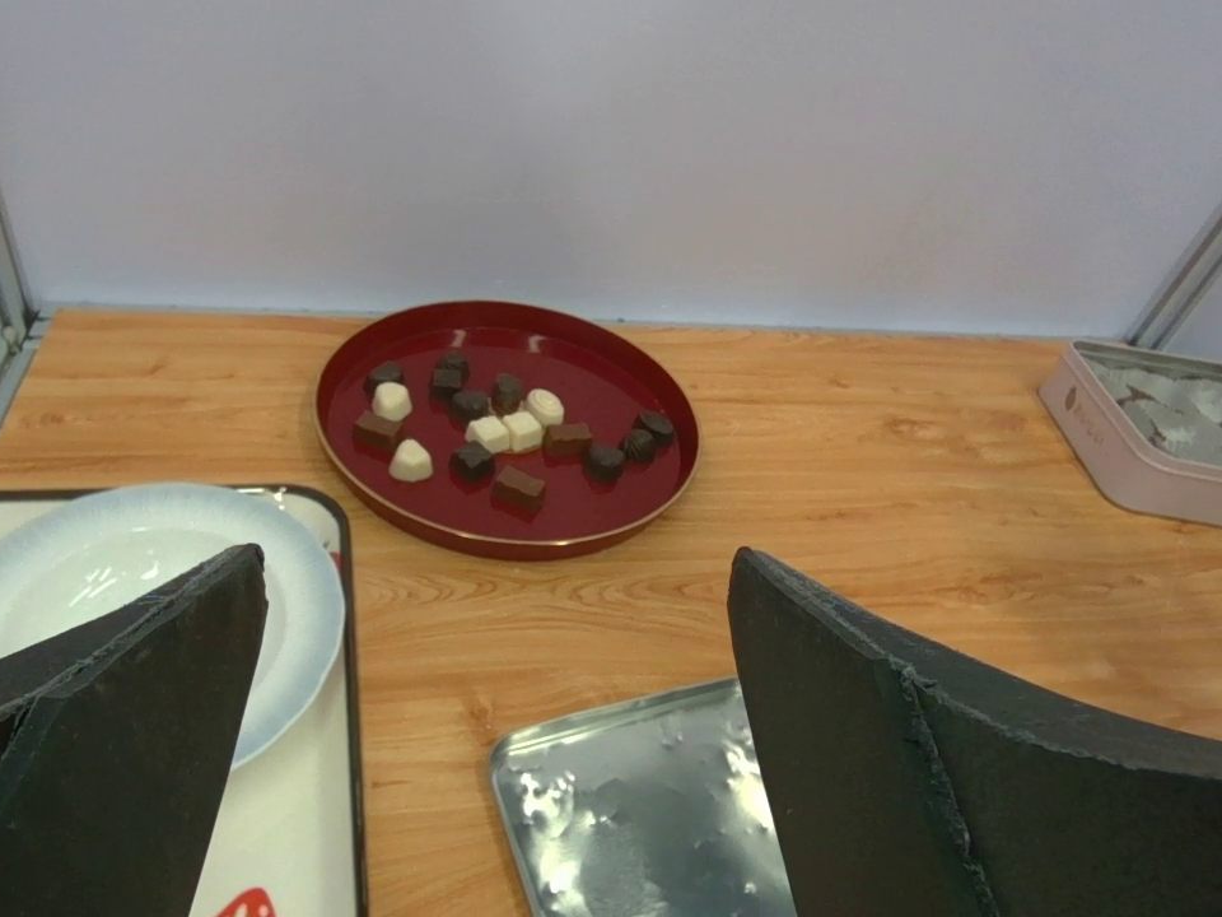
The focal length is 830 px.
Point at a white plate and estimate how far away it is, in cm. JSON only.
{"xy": [84, 558], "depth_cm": 47.9}
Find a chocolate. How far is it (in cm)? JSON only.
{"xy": [570, 434], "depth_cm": 64.1}
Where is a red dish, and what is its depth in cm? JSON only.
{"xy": [542, 345], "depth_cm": 75.3}
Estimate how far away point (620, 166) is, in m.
0.730
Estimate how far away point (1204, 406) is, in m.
0.771
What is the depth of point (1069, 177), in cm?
79.5
